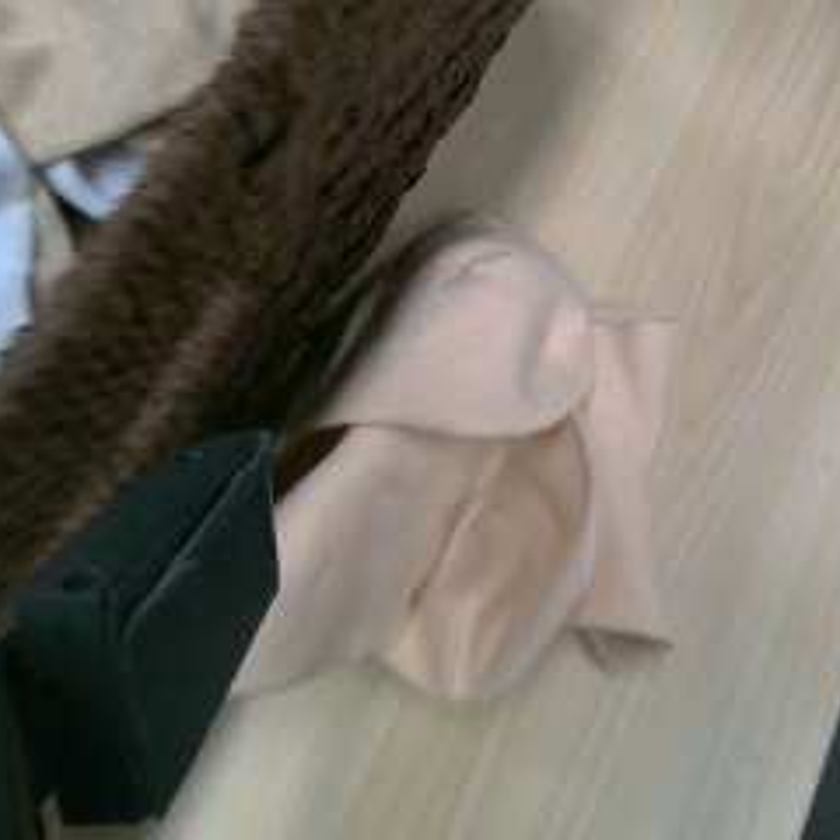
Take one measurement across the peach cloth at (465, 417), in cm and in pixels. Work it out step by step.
True span ≈ 12.0 cm
Opposite edges: (451, 698), (475, 219)
Span in the image = √((475 − 451)² + (698 − 219)²) = 480 px
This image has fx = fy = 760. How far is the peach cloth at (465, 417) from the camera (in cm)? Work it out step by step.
Depth = focal length × true span / span in the image = 760 × 12.0 / 480 = 19.0 cm
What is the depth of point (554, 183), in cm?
22.4
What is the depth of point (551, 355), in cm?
18.1
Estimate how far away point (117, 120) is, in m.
0.18
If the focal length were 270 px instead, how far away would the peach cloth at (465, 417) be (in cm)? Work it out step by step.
Depth = focal length × true span / span in the image = 270 × 12.0 / 480 = 6.8 cm
